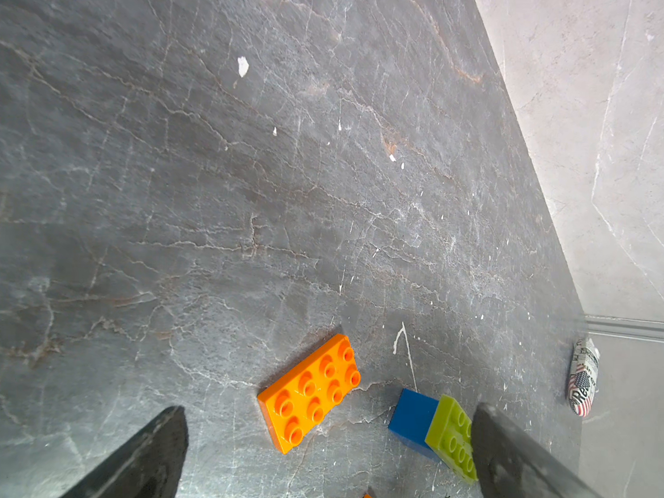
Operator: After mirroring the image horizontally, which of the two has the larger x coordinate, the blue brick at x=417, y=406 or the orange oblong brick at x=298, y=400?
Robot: The orange oblong brick
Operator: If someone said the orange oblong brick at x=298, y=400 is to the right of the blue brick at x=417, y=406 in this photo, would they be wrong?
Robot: Yes
